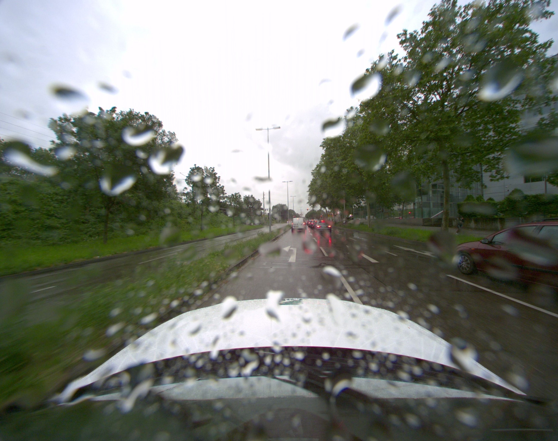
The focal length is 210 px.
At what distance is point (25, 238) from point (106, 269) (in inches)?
293

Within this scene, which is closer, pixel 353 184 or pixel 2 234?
pixel 2 234

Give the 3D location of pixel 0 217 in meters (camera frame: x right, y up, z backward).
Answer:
(-18.71, 0.11, -13.85)

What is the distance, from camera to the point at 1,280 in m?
6.96

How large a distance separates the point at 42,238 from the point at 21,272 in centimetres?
957

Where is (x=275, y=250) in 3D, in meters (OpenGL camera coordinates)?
(-0.38, -1.50, -10.02)

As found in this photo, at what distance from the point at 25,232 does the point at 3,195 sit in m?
5.84

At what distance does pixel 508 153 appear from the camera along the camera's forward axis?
9.40 metres

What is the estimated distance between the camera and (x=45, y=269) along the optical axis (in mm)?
8203

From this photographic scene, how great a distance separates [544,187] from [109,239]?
57.4 metres

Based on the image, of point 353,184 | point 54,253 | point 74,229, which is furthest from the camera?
point 353,184

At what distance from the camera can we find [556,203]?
1603cm

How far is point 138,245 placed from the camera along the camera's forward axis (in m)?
13.8

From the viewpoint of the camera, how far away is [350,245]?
39.6 ft

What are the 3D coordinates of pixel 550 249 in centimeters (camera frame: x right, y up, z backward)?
(480, -53, -375)

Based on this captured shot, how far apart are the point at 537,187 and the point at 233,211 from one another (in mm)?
51629

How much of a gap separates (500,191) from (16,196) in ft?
225

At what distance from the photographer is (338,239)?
67583 mm

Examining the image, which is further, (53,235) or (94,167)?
(53,235)

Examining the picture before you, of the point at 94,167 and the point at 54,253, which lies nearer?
the point at 54,253

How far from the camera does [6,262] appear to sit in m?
8.13

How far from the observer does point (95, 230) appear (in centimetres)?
1883

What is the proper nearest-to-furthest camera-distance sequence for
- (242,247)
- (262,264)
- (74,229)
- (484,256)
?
(484,256)
(262,264)
(242,247)
(74,229)
